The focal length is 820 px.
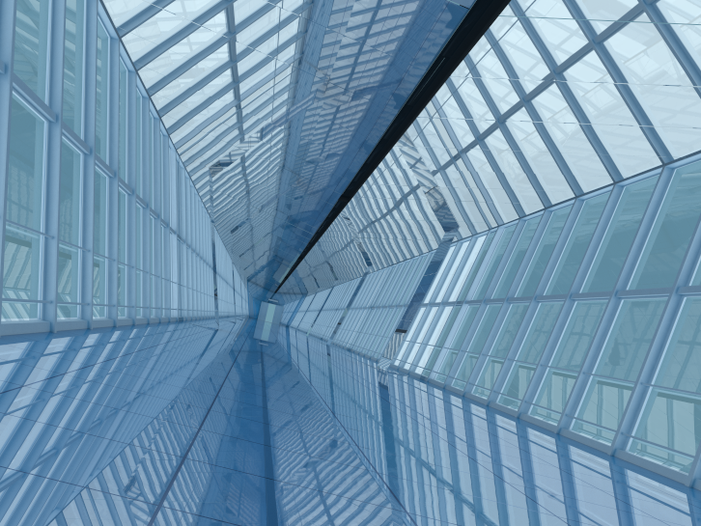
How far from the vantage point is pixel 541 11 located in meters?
6.87

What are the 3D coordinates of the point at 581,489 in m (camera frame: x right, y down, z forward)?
(1.67, 1.57, 6.76)

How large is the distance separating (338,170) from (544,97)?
22.8 feet

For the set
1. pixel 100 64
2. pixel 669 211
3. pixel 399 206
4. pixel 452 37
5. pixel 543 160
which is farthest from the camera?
pixel 669 211

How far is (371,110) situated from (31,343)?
574 centimetres

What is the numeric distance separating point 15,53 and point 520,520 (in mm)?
28565

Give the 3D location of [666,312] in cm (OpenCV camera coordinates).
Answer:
(422, 57, 1179)

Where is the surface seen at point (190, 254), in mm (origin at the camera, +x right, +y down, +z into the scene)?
(-4487, -259, 23528)

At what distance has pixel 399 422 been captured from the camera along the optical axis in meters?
8.63

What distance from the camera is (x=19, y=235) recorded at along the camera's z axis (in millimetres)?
22756

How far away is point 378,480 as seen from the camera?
4.75m

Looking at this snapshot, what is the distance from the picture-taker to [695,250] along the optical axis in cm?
1193

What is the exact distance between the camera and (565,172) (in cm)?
1495

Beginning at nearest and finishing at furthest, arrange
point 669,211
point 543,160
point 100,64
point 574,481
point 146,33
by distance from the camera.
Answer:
point 574,481
point 146,33
point 543,160
point 100,64
point 669,211

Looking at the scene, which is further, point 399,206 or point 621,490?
point 399,206

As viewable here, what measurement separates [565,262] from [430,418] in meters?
25.7

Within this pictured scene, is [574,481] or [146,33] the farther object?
[146,33]

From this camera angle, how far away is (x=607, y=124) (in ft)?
36.6

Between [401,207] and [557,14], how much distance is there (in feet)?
44.0

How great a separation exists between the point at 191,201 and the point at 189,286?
91.8 inches

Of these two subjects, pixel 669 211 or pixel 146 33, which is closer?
pixel 146 33

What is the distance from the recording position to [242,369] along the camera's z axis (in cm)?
1061

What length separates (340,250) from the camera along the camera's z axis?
3449 centimetres
